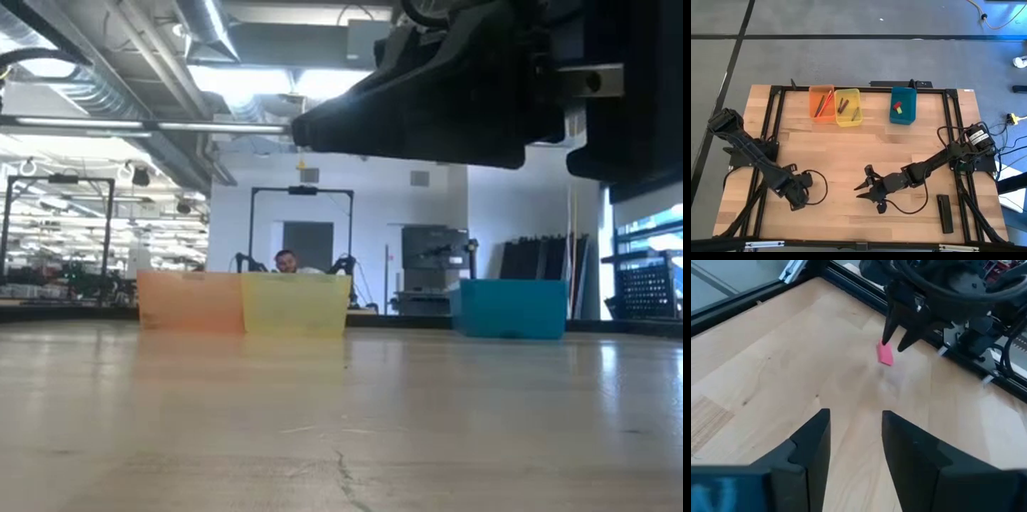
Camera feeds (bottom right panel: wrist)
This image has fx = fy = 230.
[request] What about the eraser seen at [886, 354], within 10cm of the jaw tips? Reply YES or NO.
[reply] NO.
